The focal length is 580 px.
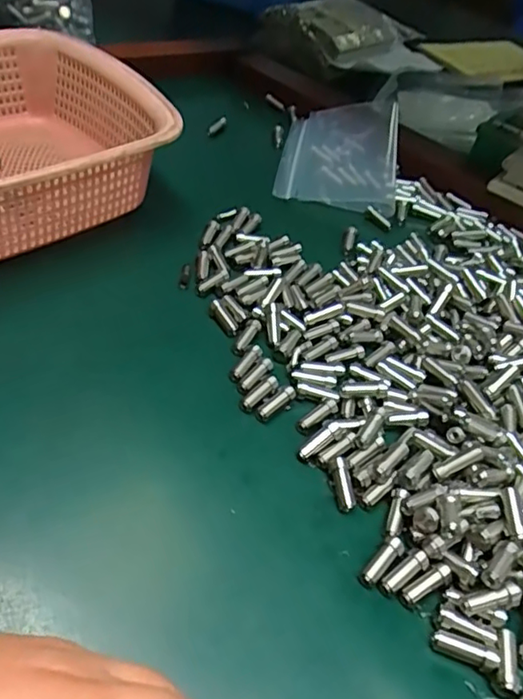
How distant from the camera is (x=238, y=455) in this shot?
1.046 feet

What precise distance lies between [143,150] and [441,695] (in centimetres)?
35.0

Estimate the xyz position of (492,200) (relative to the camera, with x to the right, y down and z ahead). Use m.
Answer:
(0.200, -0.130, 0.522)

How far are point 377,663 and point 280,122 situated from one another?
48.9 centimetres

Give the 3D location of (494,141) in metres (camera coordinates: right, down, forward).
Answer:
(0.206, -0.184, 0.532)

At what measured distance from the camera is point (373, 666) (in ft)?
0.841

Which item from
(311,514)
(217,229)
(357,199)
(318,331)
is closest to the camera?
(311,514)

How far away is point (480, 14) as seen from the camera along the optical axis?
1958mm

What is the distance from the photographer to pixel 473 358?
376 millimetres

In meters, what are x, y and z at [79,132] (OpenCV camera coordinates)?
(-0.170, -0.202, 0.535)

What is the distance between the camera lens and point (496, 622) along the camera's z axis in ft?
0.879

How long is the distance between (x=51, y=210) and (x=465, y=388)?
286 mm

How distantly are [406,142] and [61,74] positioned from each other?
31.9 cm

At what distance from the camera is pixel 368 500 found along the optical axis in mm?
305

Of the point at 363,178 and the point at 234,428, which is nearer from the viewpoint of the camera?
the point at 234,428

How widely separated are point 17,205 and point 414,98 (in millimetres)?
493

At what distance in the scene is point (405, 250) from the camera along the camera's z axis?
1.531ft

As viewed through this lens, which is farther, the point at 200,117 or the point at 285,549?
the point at 200,117

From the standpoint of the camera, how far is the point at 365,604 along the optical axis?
10.78 inches

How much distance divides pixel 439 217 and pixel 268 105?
22.5 centimetres

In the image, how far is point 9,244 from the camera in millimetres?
388

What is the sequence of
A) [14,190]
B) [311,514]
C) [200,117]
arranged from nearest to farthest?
1. [311,514]
2. [14,190]
3. [200,117]

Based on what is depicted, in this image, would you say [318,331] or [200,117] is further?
[200,117]
